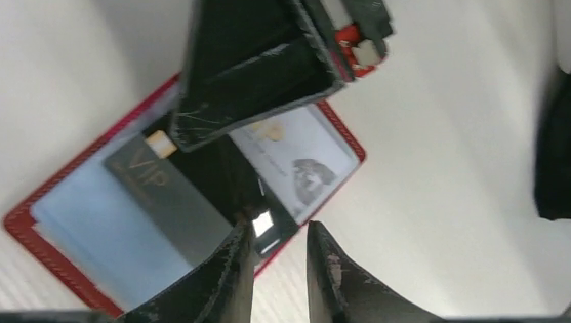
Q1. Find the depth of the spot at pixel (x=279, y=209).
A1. 9.0 in

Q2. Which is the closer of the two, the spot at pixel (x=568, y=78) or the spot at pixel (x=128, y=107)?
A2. The spot at pixel (x=128, y=107)

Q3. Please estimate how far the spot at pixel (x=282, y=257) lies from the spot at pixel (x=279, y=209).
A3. 1.2 in

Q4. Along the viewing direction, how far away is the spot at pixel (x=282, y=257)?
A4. 9.4 in

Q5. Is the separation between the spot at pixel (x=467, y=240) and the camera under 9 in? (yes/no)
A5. No

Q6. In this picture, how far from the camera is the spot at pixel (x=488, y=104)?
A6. 12.0 in

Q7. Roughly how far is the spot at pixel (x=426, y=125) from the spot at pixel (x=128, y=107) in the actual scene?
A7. 7.1 in

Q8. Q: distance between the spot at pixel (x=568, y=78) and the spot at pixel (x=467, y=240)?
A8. 5.6 in

